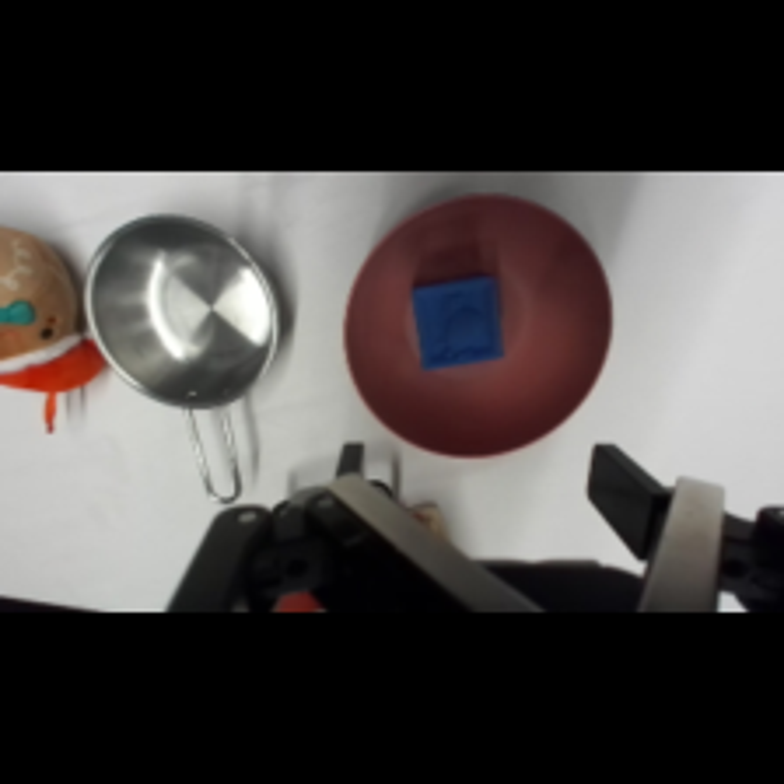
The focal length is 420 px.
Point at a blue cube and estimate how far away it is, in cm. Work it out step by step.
Position in the image: (456, 323)
Edge pixels: (419, 329), (499, 316)
Span in pixels = √((499 − 419)² + (329 − 316)²) = 81 px
Real span ≈ 5.6 cm
Distance from the camera = focal length × real span / span in pixels = 420 × 5.6 / 81 = 29.0 cm
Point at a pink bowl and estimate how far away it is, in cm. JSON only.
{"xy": [551, 376], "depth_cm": 31.4}
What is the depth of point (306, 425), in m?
0.363
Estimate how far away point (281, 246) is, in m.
0.317
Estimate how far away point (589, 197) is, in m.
0.302
